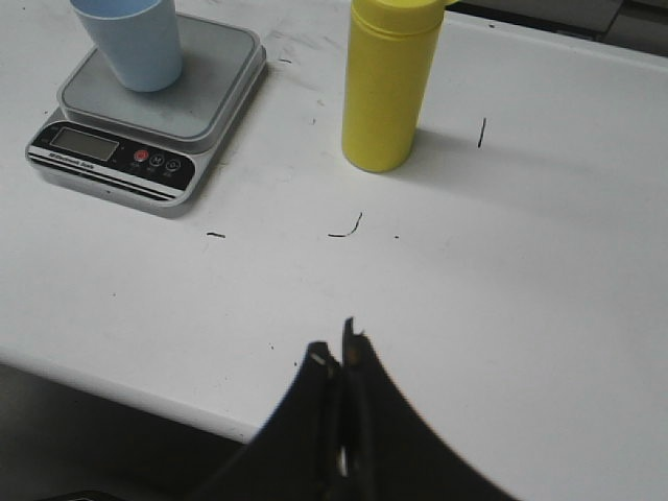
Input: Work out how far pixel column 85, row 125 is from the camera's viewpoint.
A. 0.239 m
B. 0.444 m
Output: B
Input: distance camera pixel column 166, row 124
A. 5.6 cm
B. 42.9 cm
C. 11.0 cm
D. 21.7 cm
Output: B
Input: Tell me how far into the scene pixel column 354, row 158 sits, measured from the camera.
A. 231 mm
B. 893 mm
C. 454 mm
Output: C
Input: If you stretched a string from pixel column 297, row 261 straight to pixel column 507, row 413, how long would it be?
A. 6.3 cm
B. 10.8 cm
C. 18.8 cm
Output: C
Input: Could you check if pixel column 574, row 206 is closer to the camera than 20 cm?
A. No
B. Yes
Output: A
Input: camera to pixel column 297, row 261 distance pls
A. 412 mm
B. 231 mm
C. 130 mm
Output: A
